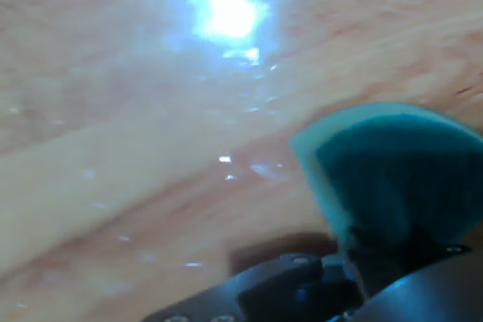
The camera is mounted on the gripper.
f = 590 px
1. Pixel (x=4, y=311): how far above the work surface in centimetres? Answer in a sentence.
It's 0.0 cm up.
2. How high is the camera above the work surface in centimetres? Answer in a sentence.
It's 22.7 cm up.
